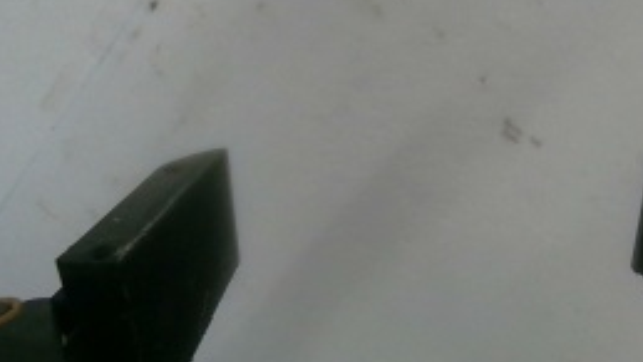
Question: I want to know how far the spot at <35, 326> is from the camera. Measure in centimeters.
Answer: Approx. 6.8 centimeters

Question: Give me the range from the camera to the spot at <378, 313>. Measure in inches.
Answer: Approx. 8.0 inches

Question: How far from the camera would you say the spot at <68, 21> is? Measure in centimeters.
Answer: Approx. 20.7 centimeters

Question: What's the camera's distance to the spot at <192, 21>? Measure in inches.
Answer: Approx. 7.9 inches

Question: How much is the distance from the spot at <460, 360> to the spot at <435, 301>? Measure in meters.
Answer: Approx. 0.025 meters

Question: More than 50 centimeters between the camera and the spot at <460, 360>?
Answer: No

